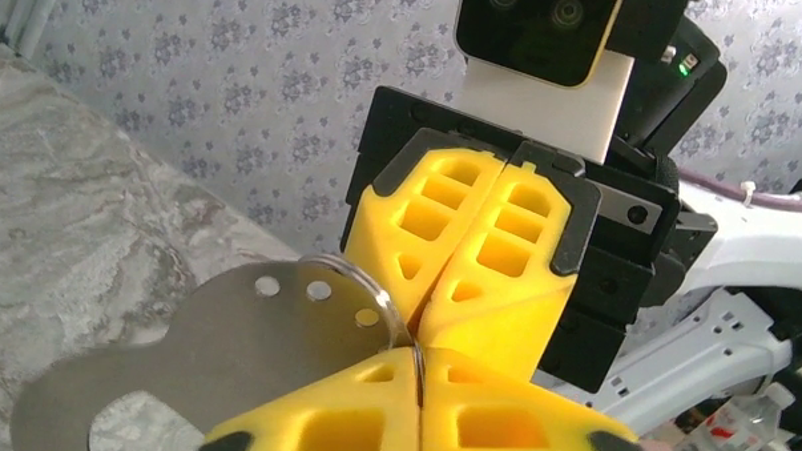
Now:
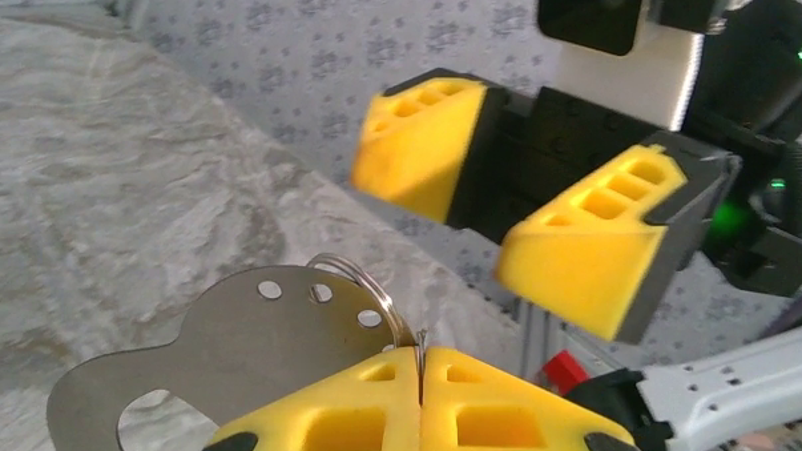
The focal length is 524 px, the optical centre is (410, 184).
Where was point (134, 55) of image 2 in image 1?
[27, 85]
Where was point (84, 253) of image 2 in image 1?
out of view
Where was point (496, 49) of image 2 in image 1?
[410, 86]
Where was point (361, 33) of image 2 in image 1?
[275, 68]
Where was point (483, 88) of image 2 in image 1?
moved
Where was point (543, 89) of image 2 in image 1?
moved
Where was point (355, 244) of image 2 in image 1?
hidden
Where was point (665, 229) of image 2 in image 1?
moved
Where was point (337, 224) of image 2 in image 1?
[252, 261]
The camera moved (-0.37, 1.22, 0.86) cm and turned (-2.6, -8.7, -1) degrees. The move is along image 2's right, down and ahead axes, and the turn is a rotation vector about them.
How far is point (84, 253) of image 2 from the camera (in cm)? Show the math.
Same point in image 1: out of view, so can't triangulate
Depth by eye: about 41.1 cm
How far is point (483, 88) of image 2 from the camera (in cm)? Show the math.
Same point in image 1: it moved, so can't triangulate
Depth by eye: about 19.4 cm
